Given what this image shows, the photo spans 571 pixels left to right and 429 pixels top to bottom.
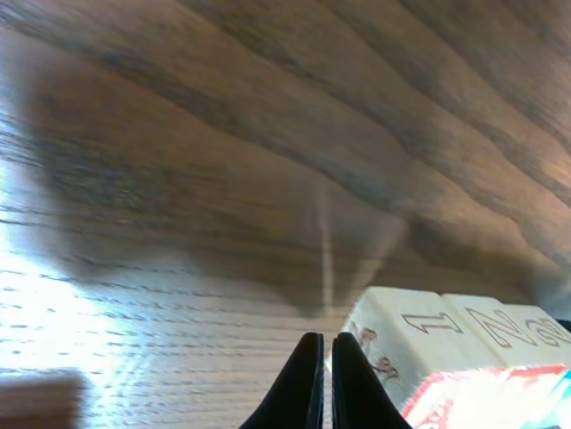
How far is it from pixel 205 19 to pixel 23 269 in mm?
55

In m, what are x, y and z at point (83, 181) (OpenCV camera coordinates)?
(-0.034, -0.006, 0.069)

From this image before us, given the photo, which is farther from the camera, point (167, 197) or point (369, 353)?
point (369, 353)

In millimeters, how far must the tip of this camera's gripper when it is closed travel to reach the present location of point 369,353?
13

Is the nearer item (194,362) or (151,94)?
(151,94)

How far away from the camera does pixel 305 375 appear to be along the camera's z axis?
70 millimetres

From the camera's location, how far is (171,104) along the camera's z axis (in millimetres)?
67

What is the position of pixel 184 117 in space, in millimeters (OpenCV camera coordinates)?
(-17, -17, 69)

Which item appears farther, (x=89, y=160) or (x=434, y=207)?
(x=434, y=207)

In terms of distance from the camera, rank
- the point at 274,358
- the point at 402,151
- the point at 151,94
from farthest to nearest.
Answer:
the point at 274,358, the point at 402,151, the point at 151,94

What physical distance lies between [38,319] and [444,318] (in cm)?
9.6

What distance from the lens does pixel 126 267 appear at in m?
0.08

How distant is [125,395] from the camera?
0.10 meters

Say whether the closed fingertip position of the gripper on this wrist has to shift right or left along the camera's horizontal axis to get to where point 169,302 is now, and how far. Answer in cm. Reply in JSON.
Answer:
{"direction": "left", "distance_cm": 3.4}

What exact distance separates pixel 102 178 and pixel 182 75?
0.02 meters

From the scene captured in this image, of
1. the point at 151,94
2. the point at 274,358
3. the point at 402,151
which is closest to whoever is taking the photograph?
the point at 151,94

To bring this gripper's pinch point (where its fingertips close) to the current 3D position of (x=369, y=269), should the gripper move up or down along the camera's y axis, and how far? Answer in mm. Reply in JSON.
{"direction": "up", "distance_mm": 19}

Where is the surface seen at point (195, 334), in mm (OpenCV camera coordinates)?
(-21, 29, 95)

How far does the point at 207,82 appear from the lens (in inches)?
2.64

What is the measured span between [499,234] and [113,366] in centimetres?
11.1

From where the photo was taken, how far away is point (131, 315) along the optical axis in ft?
0.28

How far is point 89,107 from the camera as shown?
64mm

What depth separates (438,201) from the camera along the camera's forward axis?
0.10 m

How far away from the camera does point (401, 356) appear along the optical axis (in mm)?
88

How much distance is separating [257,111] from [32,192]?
0.04m

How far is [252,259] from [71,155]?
0.132 feet

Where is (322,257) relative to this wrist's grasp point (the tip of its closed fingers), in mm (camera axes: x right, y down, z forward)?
(0, -23, 0)
